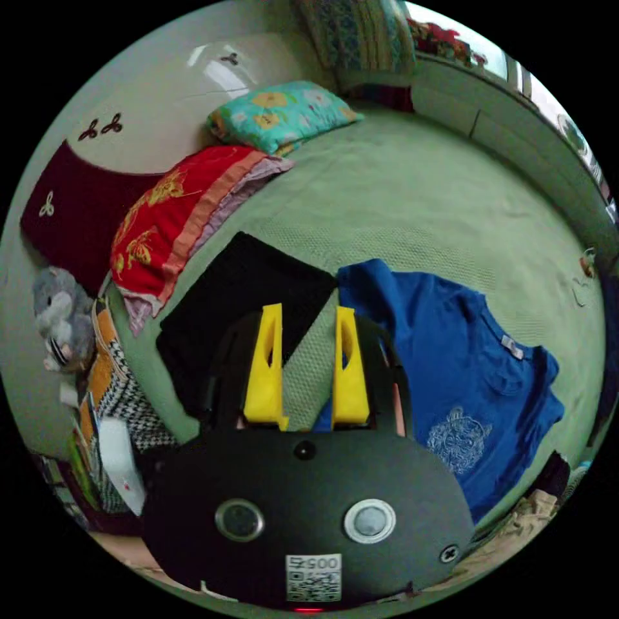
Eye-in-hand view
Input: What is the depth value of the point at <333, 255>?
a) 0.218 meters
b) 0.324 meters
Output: b)
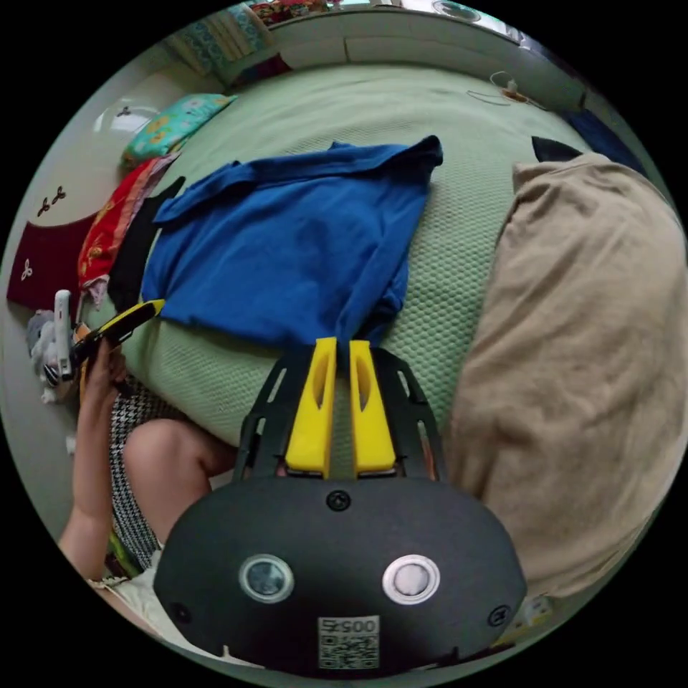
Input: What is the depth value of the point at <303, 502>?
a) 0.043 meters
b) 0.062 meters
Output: a)
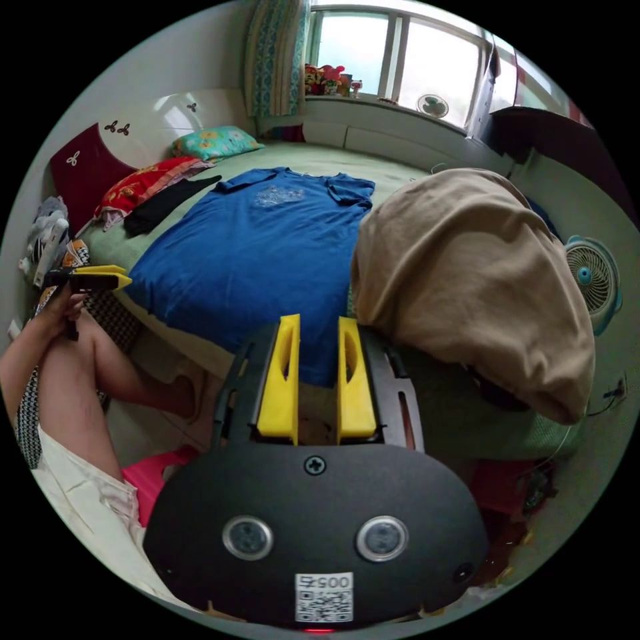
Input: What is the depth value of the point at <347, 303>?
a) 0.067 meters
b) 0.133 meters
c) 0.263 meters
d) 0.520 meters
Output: c)
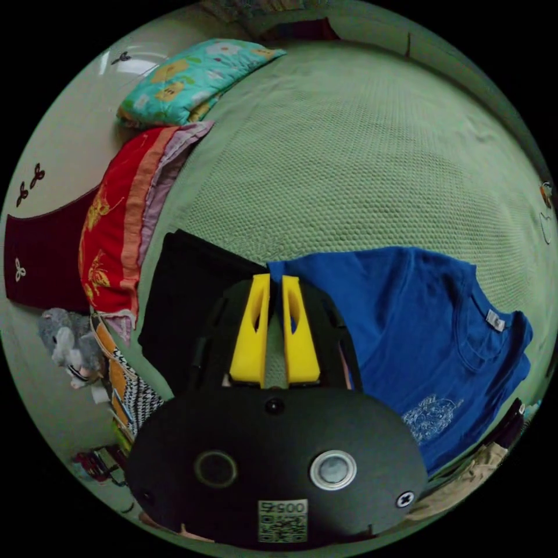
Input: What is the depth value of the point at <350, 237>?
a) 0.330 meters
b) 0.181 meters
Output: b)
